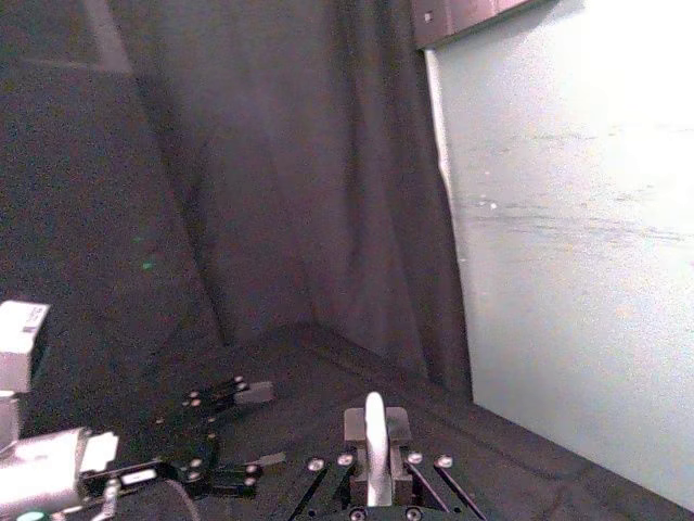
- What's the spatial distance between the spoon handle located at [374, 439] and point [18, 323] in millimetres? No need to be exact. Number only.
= 230
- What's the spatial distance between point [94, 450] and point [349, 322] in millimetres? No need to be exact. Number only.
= 606
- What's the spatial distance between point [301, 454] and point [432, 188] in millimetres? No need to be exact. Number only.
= 541
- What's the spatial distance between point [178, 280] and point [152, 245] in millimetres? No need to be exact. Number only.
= 77
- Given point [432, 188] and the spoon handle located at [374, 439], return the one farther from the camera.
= point [432, 188]
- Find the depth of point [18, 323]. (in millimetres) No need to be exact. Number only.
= 250
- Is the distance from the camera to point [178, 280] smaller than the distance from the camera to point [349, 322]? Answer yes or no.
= Yes
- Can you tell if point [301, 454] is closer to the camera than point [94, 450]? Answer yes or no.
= No
